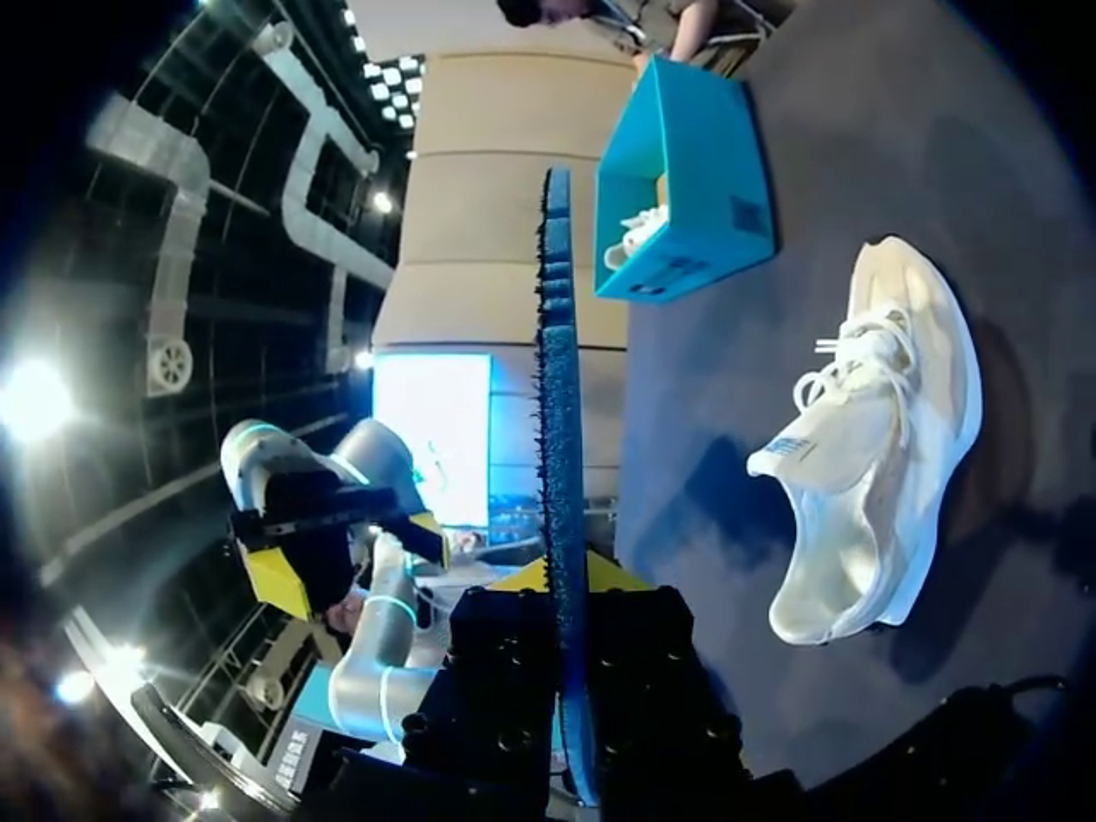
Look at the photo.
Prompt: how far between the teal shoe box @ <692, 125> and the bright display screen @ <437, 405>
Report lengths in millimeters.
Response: 1735

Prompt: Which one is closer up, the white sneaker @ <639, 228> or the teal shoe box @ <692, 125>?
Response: teal shoe box

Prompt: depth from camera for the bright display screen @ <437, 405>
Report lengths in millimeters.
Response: 1795

